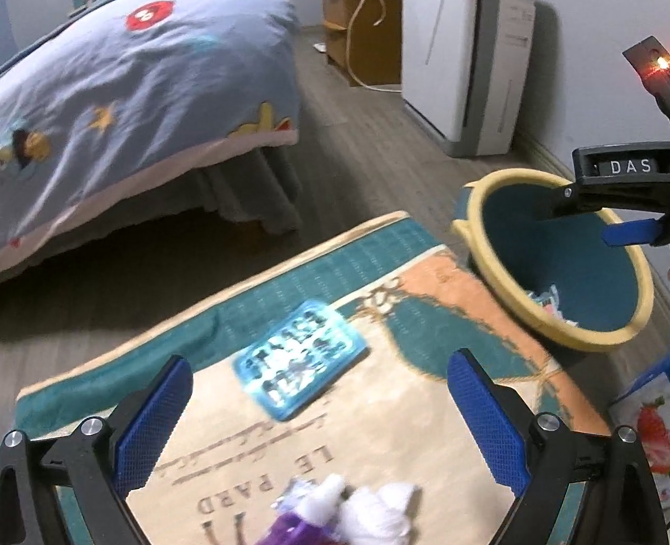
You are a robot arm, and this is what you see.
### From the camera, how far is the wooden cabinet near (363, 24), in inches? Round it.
~40 inches.

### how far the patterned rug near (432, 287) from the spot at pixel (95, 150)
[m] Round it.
~0.47 meters.

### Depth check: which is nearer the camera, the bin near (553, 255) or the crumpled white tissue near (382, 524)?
The crumpled white tissue.

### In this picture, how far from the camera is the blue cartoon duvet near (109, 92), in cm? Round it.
~31 centimeters.

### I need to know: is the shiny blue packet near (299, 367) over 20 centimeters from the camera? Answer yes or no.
Yes.

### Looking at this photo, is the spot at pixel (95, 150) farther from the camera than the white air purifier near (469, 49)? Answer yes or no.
No.

